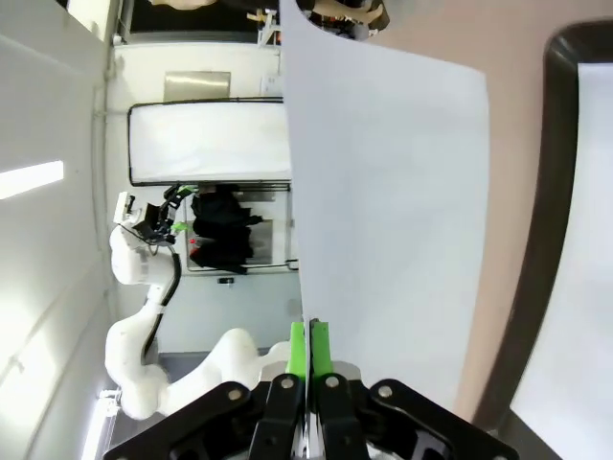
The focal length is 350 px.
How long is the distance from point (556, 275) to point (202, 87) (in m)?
4.435

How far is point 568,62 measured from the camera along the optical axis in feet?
0.558

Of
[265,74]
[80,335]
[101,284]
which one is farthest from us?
[265,74]

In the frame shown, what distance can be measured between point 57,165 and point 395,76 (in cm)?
355.9

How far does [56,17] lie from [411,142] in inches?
137.11

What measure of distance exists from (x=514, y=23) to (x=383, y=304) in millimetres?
279

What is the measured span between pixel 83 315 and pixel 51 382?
1.030m

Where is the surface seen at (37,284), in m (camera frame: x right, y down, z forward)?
(-2.248, 0.361, 2.231)

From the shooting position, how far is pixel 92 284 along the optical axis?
3.413m

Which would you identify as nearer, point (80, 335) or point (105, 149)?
point (80, 335)

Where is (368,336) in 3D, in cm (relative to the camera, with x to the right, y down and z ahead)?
(3.3, 5.2, 18.1)

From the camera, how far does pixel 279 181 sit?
14.109ft

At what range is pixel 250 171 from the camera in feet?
13.507

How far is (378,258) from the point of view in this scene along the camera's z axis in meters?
0.174

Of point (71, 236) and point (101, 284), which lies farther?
point (101, 284)

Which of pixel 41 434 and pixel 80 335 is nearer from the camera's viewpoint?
pixel 41 434

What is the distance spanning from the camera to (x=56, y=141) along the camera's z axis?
2.541 metres

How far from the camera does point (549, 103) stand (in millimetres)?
187

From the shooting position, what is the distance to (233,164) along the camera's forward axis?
4.067 m

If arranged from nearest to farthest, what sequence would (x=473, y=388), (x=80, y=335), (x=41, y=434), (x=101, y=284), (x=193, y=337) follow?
(x=473, y=388)
(x=41, y=434)
(x=80, y=335)
(x=101, y=284)
(x=193, y=337)

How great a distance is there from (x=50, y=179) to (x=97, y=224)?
1319 millimetres

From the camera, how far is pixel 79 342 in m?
2.887

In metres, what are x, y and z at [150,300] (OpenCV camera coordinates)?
(-0.456, 0.174, 0.924)
